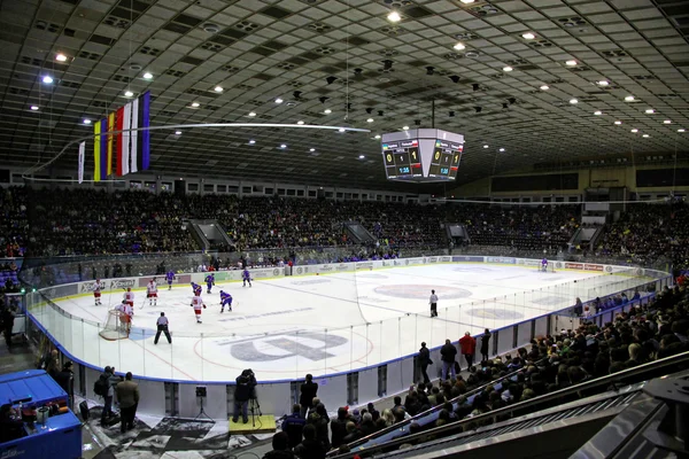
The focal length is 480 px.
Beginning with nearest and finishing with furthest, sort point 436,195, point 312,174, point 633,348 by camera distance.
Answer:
point 633,348
point 312,174
point 436,195

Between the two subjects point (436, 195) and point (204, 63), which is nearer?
point (204, 63)

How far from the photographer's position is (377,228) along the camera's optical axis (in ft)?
156

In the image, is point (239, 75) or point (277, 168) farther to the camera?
point (277, 168)

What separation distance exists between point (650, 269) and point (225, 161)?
29.3 meters

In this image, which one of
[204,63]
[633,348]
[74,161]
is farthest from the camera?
[74,161]

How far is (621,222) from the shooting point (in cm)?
4481

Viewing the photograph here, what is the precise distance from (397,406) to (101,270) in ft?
65.0

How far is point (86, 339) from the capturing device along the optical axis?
1151cm

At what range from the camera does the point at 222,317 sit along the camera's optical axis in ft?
61.8

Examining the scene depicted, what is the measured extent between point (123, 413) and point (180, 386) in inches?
47.1

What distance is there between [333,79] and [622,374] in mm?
18732

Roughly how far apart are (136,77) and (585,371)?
1884cm

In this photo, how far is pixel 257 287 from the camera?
88.6ft

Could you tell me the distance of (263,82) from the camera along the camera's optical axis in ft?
67.3

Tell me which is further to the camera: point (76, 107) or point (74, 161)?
point (74, 161)

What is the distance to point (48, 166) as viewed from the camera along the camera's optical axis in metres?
27.8

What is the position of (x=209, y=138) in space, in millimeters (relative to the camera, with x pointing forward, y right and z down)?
(30547, -8608, -5824)

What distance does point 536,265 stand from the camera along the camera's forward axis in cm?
3966

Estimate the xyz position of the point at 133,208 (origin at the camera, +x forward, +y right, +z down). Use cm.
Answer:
(3241, -1426, -144)

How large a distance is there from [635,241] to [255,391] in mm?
40736

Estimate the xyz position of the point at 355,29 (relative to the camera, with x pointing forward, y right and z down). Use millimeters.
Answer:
(14992, 342, -6274)

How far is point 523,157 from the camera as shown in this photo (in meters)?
44.8
